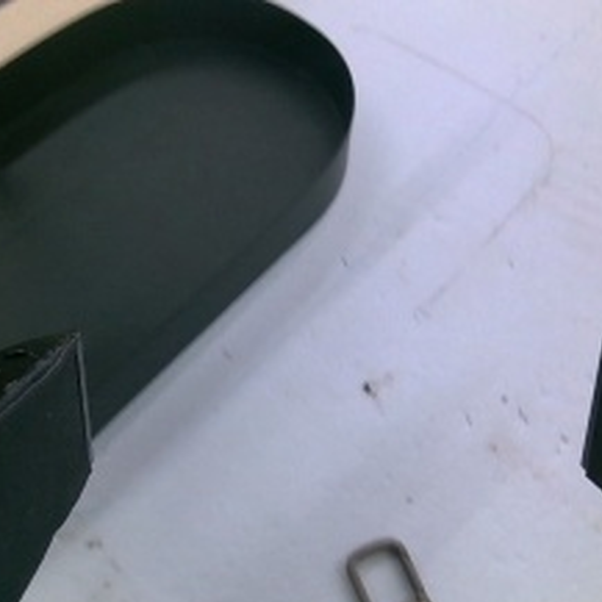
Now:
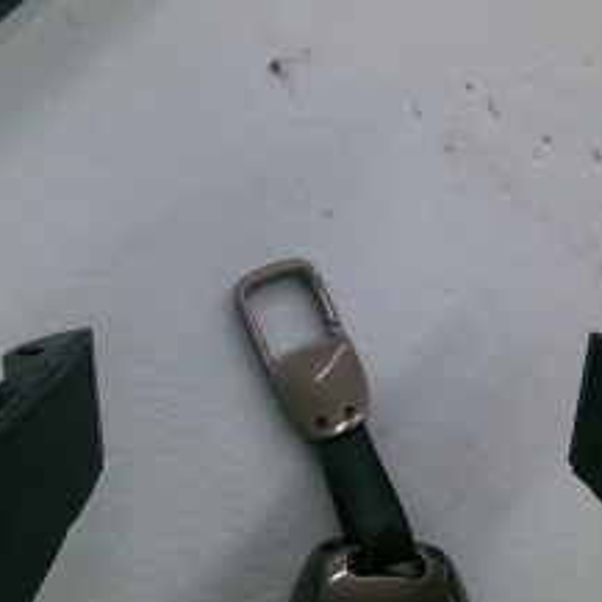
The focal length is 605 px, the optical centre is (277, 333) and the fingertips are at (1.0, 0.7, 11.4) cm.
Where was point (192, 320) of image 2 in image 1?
[316, 581]
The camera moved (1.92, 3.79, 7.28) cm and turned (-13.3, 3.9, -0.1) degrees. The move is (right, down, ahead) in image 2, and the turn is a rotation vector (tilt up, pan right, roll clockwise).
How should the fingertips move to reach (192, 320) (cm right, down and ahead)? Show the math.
Same point in image 1: (316, 581)
Lens distortion: small
Corrected for the turn = (316, 581) rotated by (13.3, -3.9, 0.1) degrees = (273, 428)
Shift in y = 428 - 320 = 108 px
Pixels from centre = 428 - 333 = 95 px
Depth = (focal length × move down - pixels from centre × move ahead) / shift = (605 × 3.79 - 95 × 7.28) / 108 = (2292.95 - 691.6) / 108 = 1601.35 / 108 = 14.8 cm
Right of the camera = (x - centre x) × depth / focal length = (192 - 277) × 14.8 / 605 = -2.1 cm
Down from the camera = (y - centre y) × depth / focal length = (320 - 333) × 14.8 / 605 = -0.3 cm
From the fingertips = (right, down, depth) - fingertips = (-2.1, -0.3, 14.8) - (1.0, 0.7, 11.4) = (-3.1, -1.0, 3.4) cm
If I closed now, would that point be between the fingertips? no
